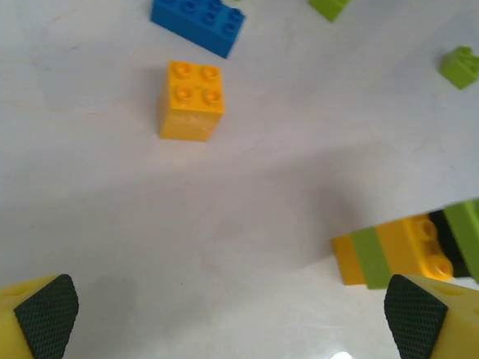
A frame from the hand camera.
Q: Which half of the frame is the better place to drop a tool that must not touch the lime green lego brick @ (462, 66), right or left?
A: Left.
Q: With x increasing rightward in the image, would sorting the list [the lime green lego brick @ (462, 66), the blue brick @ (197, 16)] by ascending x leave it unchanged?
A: No.
